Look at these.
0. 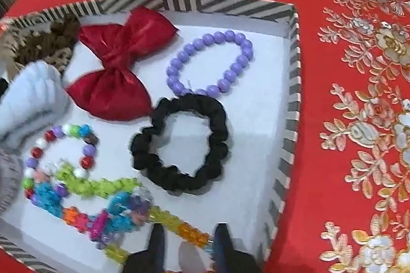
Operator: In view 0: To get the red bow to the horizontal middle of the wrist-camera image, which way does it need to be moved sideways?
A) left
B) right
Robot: B
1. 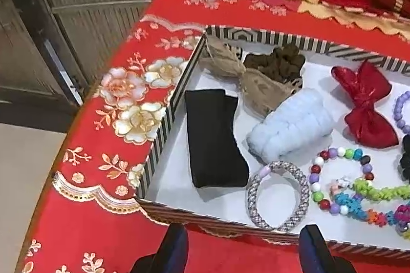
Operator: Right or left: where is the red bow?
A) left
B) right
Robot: B
